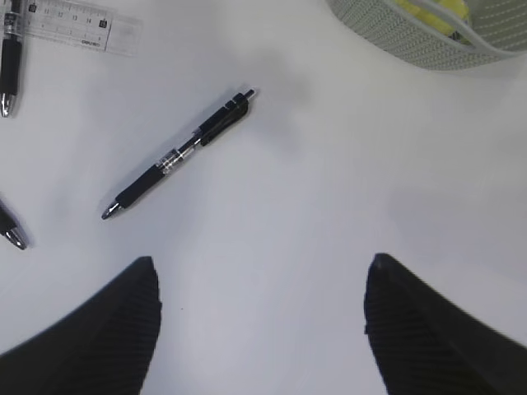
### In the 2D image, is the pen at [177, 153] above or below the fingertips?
above

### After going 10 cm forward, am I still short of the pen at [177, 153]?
yes

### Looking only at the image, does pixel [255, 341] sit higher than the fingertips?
no

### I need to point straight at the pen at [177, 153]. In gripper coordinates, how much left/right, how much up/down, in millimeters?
left 59 mm and down 33 mm

